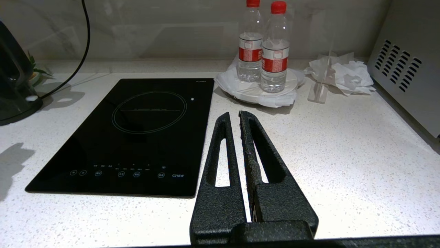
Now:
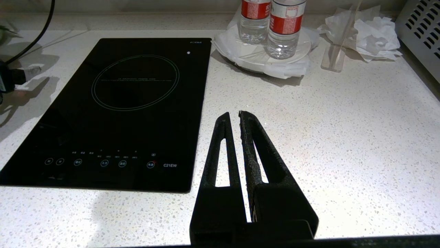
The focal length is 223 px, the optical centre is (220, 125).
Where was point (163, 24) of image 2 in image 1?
[173, 67]
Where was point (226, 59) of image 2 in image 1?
[227, 93]
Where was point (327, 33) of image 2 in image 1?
[311, 74]
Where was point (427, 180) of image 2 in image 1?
[402, 187]
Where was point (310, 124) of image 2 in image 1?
[298, 143]
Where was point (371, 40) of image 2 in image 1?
[348, 78]
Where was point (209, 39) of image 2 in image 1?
[213, 78]
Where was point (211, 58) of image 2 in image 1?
[214, 93]
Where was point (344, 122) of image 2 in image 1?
[329, 142]
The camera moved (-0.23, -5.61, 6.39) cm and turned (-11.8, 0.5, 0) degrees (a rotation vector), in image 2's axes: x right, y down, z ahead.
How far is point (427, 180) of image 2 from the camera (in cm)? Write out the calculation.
In image 1: (402, 187)
Lens distortion: small
Without the rotation = (402, 187) rotated by (11.8, -0.5, 0) degrees = (393, 139)
Disparity in y = 139 − 180 = -41 px
Pixels from centre = 139 − 125 = 14 px
Depth = (focal length × move down − pixels from centre × move ahead) ÷ disparity = (223 × (-5.61) − 14 × 6.39) ÷ (-41) = (-1251.03 − 89.46) ÷ (-41) = -1340.49 ÷ (-41) = 32.7 cm
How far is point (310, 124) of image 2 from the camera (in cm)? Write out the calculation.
In image 1: (298, 143)
Lens distortion: small
Without the rotation = (298, 143) rotated by (11.8, -0.5, 0) degrees = (296, 97)
Disparity in y = 97 − 124 = -27 px
Pixels from centre = 97 − 125 = -28 px
Depth = (focal length × move down − pixels from centre × move ahead) ÷ disparity = (223 × (-5.61) − (-28) × 6.39) ÷ (-27) = (-1251.03 − (-178.92)) ÷ (-27) = -1072.11 ÷ (-27) = 39.7 cm
